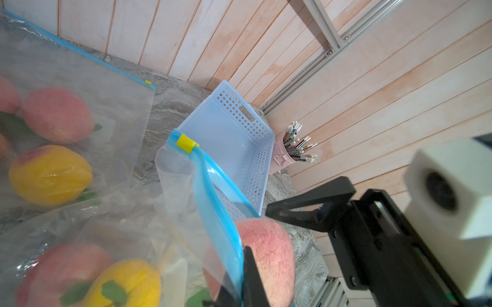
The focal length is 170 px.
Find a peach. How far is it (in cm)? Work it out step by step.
Location: (57, 114)
Endpoints: (41, 136), (75, 95)
Size in the image = √((75 - 41)² + (136 - 95)²) = 53 px
Actual size ≈ 7.2 cm
Distance from the camera = focal length · actual size / size in the image = 170 · 7.2 / 53 = 23.1 cm
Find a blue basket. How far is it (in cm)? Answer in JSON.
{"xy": [224, 125], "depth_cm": 56.4}
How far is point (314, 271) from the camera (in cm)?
56.1
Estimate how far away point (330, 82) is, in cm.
64.6
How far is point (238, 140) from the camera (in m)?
0.58
